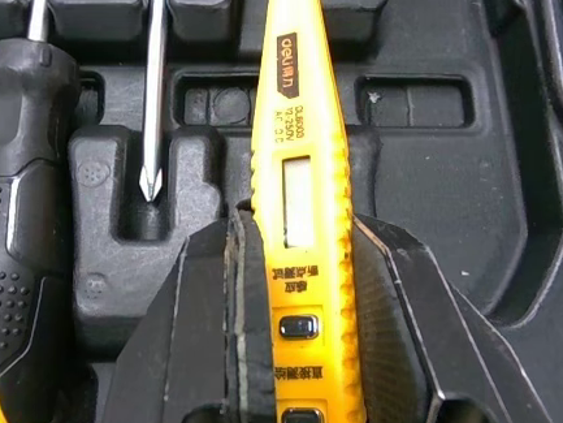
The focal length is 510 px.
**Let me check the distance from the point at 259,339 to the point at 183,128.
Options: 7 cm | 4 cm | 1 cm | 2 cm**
7 cm

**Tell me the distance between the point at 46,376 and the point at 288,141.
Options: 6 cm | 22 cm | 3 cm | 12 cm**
6 cm

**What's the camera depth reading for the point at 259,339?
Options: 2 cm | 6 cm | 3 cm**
6 cm

